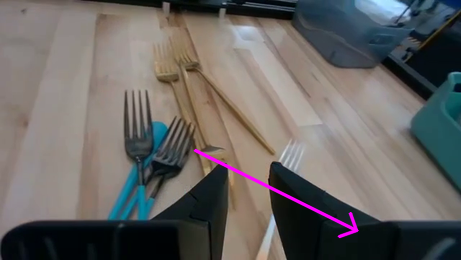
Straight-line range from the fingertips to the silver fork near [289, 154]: 156mm.
